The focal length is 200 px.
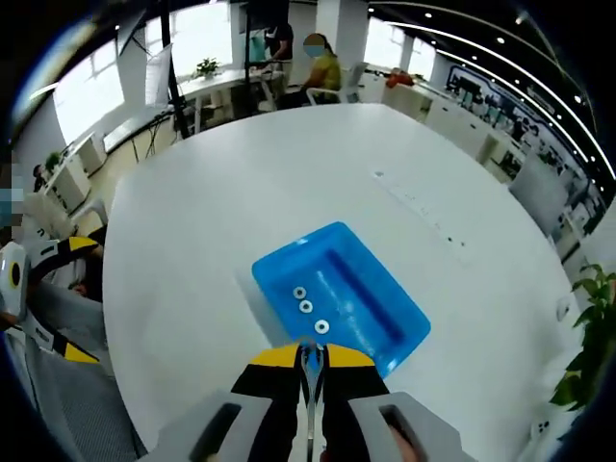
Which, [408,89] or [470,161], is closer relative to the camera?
[470,161]

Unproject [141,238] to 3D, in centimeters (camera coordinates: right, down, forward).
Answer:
(-31.1, -1.6, 27.8)

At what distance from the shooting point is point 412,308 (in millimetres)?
189

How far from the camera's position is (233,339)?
0.681ft

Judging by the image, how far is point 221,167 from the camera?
0.392 meters

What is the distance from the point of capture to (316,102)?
1509mm

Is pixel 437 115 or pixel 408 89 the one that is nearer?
pixel 437 115

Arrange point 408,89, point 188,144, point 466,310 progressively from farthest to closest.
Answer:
point 408,89, point 188,144, point 466,310

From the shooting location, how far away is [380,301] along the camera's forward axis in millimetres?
233

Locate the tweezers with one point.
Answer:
(308, 386)

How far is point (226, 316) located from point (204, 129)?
2.188m

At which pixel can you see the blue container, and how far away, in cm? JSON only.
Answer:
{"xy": [385, 322], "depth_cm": 22.4}

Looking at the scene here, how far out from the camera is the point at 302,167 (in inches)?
15.65

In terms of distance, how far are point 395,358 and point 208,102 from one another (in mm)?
3708

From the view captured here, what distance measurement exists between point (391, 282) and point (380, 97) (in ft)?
9.958

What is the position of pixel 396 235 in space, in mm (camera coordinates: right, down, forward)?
(139, -19, 309)

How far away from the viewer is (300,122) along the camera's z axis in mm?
549

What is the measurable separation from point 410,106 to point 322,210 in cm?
334.0

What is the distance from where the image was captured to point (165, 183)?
1.199 ft
